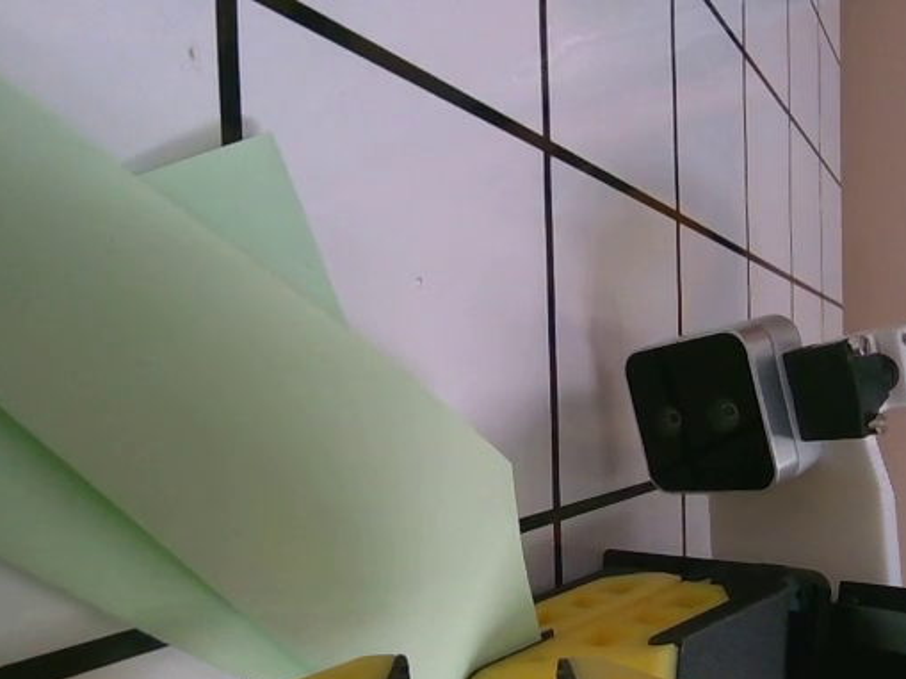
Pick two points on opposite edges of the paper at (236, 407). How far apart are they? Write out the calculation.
Actual span: about 4.6 cm
Opposite edges: (140, 523), (319, 310)
Span in pixels = sqrt((319 - 140)^2 + (523 - 310)^2) = 278 px
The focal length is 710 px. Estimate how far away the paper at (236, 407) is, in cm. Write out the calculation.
Depth = focal length * actual span / span in pixels = 710 * 4.6 / 278 = 11.7 cm
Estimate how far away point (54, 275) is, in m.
0.089
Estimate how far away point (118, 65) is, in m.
0.096
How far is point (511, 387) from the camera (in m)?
0.176
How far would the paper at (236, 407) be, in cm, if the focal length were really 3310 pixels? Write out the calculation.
Depth = focal length * actual span / span in pixels = 3310 * 4.6 / 278 = 54.8 cm
